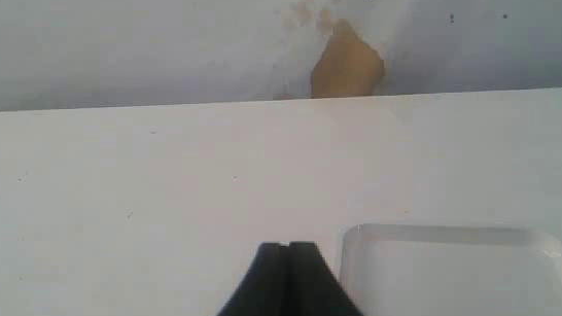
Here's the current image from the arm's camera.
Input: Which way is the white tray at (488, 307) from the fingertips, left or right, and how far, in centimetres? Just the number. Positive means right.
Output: +14.4
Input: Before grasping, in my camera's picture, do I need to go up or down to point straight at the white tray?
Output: down
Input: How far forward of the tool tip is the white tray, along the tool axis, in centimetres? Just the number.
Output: 19.0
